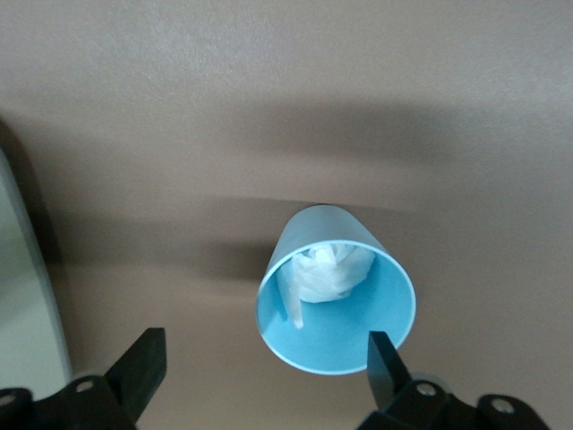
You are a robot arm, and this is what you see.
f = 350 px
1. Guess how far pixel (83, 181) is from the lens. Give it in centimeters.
22.7cm
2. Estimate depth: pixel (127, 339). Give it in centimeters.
27.3cm
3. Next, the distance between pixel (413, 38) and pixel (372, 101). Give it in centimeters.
4.0cm
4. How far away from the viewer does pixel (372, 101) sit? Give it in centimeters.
21.0cm
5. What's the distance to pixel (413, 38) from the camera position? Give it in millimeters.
197mm
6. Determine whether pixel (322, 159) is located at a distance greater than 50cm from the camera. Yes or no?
no
